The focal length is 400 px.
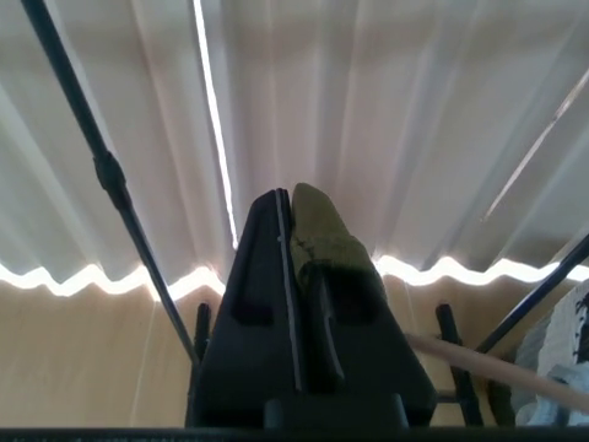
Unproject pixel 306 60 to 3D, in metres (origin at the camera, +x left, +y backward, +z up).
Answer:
(-0.019, -0.699, 0.281)

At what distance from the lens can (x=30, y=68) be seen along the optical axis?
26.80 inches

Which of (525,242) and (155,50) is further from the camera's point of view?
(525,242)

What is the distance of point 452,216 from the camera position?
1048 millimetres

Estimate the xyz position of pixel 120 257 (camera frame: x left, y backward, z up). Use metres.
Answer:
(0.537, -1.177, -0.112)

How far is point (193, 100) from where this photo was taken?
749 millimetres

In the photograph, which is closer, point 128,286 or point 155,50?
point 155,50

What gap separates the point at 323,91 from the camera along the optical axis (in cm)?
74.9

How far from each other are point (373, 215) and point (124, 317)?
810 mm

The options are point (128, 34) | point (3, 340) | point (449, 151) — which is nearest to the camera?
point (128, 34)

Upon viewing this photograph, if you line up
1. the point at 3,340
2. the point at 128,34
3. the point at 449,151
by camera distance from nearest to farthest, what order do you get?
1. the point at 128,34
2. the point at 449,151
3. the point at 3,340

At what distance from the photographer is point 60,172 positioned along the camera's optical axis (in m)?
0.889

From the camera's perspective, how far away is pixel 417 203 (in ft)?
3.295

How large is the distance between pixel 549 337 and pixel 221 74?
84.0 centimetres

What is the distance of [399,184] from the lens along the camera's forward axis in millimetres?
954

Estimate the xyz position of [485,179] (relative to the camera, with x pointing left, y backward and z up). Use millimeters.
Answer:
(-435, -948, 95)

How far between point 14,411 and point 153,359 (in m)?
0.400

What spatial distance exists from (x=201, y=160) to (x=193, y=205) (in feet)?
0.531

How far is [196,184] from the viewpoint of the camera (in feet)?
3.060

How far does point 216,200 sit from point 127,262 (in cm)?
42.8

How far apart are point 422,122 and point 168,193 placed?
0.591 m

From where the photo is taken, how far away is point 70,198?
0.957 metres

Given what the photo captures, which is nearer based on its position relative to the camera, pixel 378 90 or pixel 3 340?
pixel 378 90
